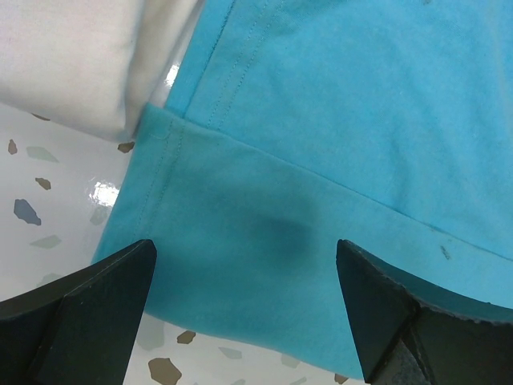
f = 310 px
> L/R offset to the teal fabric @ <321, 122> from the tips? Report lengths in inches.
1.6 inches right.
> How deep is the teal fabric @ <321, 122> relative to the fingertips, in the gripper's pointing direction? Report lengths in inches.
2.3 inches.
